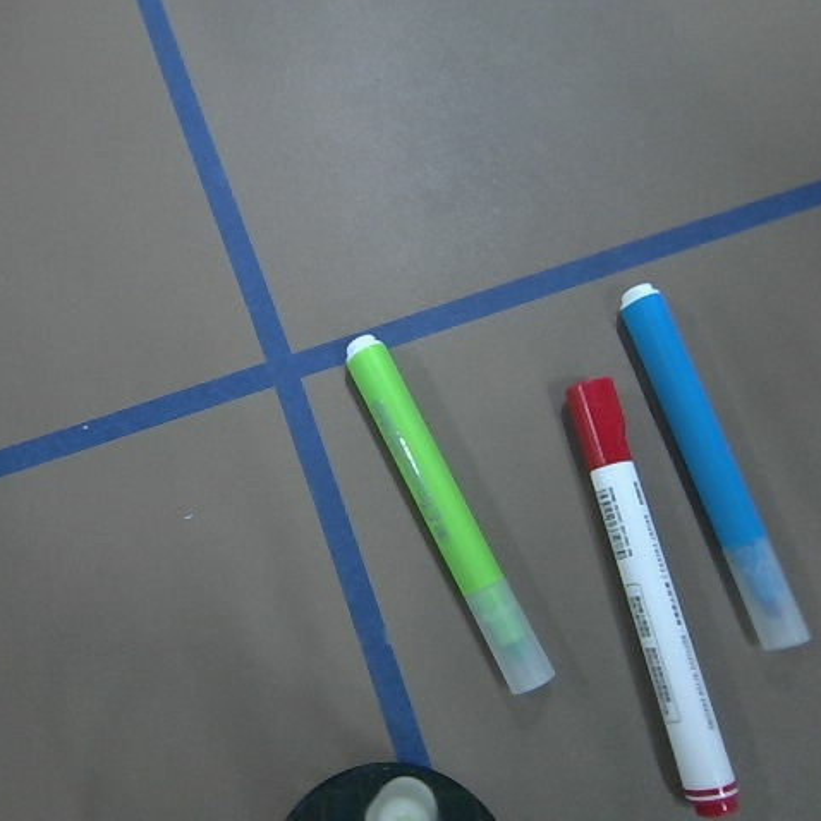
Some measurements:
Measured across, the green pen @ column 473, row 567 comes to 1.5 cm.
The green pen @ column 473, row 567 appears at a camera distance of 26.6 cm.
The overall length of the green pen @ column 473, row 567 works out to 13.2 cm.
